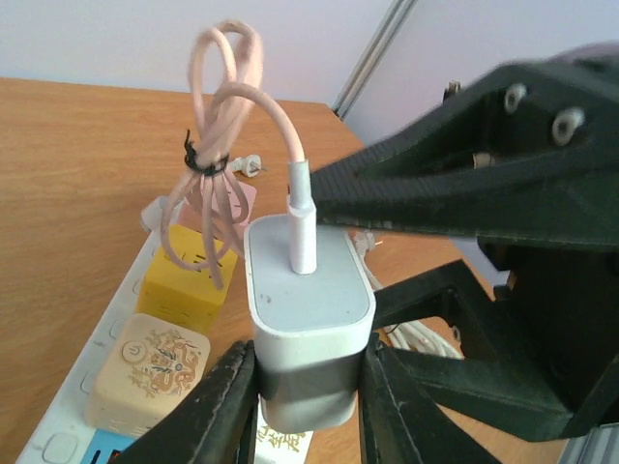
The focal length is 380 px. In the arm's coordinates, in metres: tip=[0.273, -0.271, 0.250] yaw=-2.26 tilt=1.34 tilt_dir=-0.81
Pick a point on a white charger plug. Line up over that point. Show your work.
White charger plug: at (309, 290)
Where the gripper would land: (309, 363)
Gap right in the image ~ -0.011 m
Gap up in the image ~ 0.004 m
Image right, in the arm's axes = (cos(yaw), sin(yaw)) = (cos(-2.26), sin(-2.26)) = (-0.636, -0.772)
Image up, in the arm's axes = (-sin(yaw), cos(yaw)) = (0.772, -0.636)
Move = gap right * image right + gap up * image up = -0.011 * (-0.636, -0.772) + 0.004 * (0.772, -0.636) = (0.010, 0.006) m
Goal = tip + move = (0.273, -0.271) + (0.010, 0.006) = (0.283, -0.265) m
Distance to move = sqrt(0.010**2 + 0.006**2) = 0.012 m
Lined up before the move (within 0.02 m)? 0.012 < 0.02, so yes
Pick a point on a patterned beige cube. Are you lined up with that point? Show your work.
Patterned beige cube: at (150, 372)
Where the gripper would land: (309, 363)
Gap right in the image ~ -0.030 m
Gap up in the image ~ 0.060 m, after correcting for the viewing angle (in raw pixels, the point is below the landing spot)
Image right, in the arm's axes = (cos(yaw), sin(yaw)) = (cos(-2.26), sin(-2.26)) = (-0.636, -0.772)
Image up, in the arm's axes = (-sin(yaw), cos(yaw)) = (0.772, -0.636)
Move = gap right * image right + gap up * image up = -0.030 * (-0.636, -0.772) + 0.060 * (0.772, -0.636) = (0.065, -0.015) m
Goal = tip + move = (0.273, -0.271) + (0.065, -0.015) = (0.338, -0.286) m
Distance to move = sqrt(0.065**2 + (-0.015)**2) = 0.067 m
Lined up (within 0.02 m)? 0.067 >= 0.02, so no
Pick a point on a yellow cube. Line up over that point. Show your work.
Yellow cube: at (189, 280)
Where the gripper would land: (309, 363)
Gap right in the image ~ -0.026 m
Gap up in the image ~ 0.132 m
Image right, in the arm's axes = (cos(yaw), sin(yaw)) = (cos(-2.26), sin(-2.26)) = (-0.636, -0.772)
Image up, in the arm's axes = (-sin(yaw), cos(yaw)) = (0.772, -0.636)
Move = gap right * image right + gap up * image up = -0.026 * (-0.636, -0.772) + 0.132 * (0.772, -0.636) = (0.118, -0.064) m
Goal = tip + move = (0.273, -0.271) + (0.118, -0.064) = (0.391, -0.335) m
Distance to move = sqrt(0.118**2 + (-0.064)**2) = 0.134 m
Lined up before the move (within 0.02 m)? 0.134 >= 0.02, so no
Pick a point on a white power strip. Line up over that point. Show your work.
White power strip: at (58, 424)
Where the gripper would land: (309, 363)
Gap right in the image ~ -0.070 m
Gap up in the image ~ 0.044 m, after correcting for the viewing angle (in raw pixels, the point is below the landing spot)
Image right, in the arm's axes = (cos(yaw), sin(yaw)) = (cos(-2.26), sin(-2.26)) = (-0.636, -0.772)
Image up, in the arm's axes = (-sin(yaw), cos(yaw)) = (0.772, -0.636)
Move = gap right * image right + gap up * image up = -0.070 * (-0.636, -0.772) + 0.044 * (0.772, -0.636) = (0.078, 0.026) m
Goal = tip + move = (0.273, -0.271) + (0.078, 0.026) = (0.351, -0.245) m
Distance to move = sqrt(0.078**2 + 0.026**2) = 0.082 m
Lined up before the move (within 0.02 m)? 0.082 >= 0.02, so no
